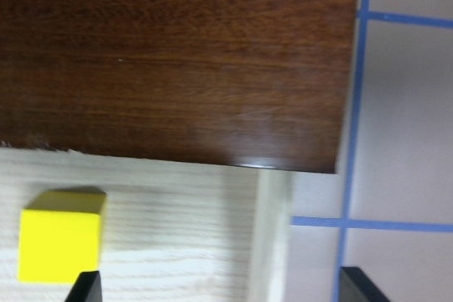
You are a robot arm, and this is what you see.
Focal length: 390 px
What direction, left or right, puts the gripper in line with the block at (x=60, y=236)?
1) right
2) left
2
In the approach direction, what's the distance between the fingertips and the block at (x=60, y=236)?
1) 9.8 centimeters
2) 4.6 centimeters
1
